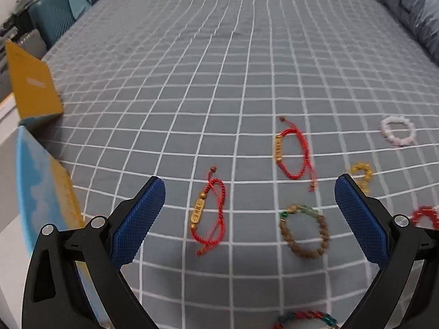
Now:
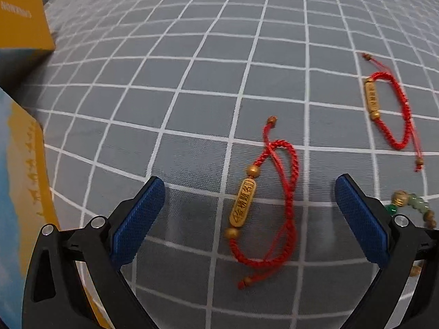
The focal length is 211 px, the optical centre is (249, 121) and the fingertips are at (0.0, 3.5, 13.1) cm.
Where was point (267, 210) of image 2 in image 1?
[210, 214]
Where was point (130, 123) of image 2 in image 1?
[135, 172]
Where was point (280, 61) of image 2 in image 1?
[221, 131]
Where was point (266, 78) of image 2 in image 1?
[211, 143]
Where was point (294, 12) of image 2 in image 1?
[236, 88]
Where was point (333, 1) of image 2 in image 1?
[268, 72]
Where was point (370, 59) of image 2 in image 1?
[284, 120]
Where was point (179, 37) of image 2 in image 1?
[159, 115]
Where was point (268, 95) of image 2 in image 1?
[212, 154]
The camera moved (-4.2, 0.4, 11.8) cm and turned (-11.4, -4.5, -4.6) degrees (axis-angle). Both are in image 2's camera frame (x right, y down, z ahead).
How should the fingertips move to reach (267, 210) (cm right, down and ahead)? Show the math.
In image 1: (210, 214)
Lens distortion: too large to triangulate
Depth by eye: about 11.4 cm
Right of the camera: about 1.1 cm
Down from the camera: about 5.1 cm
Offset = (right, down, depth) - fingertips = (1.1, 5.1, 11.4) - (0.0, 3.5, 13.1) = (1.1, 1.6, -1.7) cm
Between the fingers? maybe
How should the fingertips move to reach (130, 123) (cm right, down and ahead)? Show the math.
In image 1: (135, 172)
Lens distortion: too large to triangulate
Depth by eye: about 14.3 cm
Right of the camera: about -9.1 cm
Down from the camera: about 0.1 cm
Offset = (right, down, depth) - fingertips = (-9.1, 0.1, 14.3) - (0.0, 3.5, 13.1) = (-9.1, -3.4, 1.2) cm
Between the fingers? no
